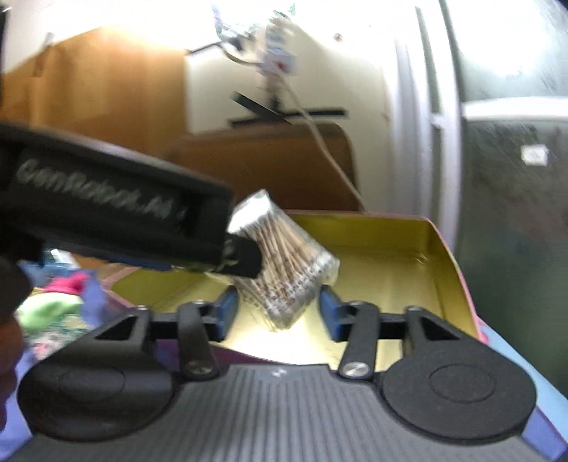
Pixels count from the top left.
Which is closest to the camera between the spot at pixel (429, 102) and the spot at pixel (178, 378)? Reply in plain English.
It looks like the spot at pixel (178, 378) is nearer.
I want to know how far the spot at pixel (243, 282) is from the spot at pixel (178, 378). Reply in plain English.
Close to 78 millimeters.
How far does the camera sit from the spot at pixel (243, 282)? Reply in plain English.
Close to 132 millimeters.
